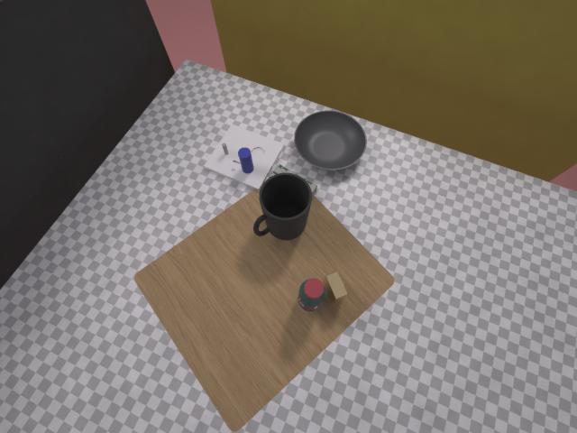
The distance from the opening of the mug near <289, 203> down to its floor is 114 mm.
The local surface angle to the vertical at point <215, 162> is 90°.
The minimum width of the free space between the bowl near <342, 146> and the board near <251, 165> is 31 mm.
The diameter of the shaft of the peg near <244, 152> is 26 mm.
